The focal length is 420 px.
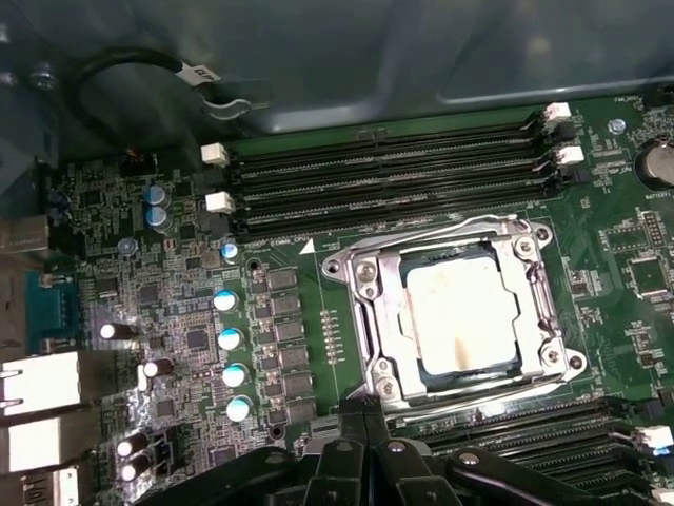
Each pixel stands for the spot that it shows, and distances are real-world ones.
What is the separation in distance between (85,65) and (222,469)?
0.119m

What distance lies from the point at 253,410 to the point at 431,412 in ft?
0.229

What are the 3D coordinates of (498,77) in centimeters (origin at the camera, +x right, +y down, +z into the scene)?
(6.9, -7.6, 17.5)

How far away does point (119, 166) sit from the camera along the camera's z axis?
0.178 meters

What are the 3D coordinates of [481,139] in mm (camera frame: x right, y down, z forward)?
(67, -53, 189)

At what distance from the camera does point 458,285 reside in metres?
0.169

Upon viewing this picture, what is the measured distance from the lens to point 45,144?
134 millimetres

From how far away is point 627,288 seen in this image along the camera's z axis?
183mm

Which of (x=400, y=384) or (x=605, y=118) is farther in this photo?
(x=605, y=118)

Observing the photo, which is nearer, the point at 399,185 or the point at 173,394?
the point at 173,394

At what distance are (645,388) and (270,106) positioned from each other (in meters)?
0.197

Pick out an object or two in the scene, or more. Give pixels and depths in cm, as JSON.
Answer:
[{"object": "cpu", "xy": [458, 310], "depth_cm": 16.7}, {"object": "green motherboard", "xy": [191, 306], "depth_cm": 16.8}]

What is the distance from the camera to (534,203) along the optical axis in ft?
0.617

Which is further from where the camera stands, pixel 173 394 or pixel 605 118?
pixel 605 118

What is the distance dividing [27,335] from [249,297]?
0.261 feet

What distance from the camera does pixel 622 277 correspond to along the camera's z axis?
184mm

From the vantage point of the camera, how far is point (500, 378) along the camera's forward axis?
16.6 centimetres

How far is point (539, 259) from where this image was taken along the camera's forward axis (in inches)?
6.95
